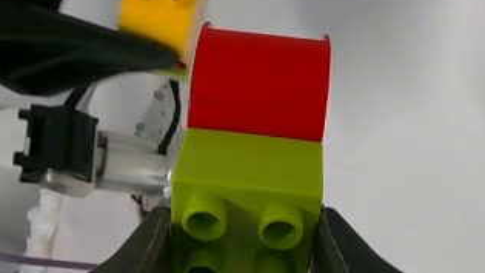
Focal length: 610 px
**Question:** If the photo were a map with north at the top, would the lime green block at (247, 190) be north of the red block at (256, 85)?
**Answer:** no

**Question:** With y measured downward from the top of the image, whose center has the lower y number, the lime green block at (247, 190) or the red block at (256, 85)?
**Answer:** the red block

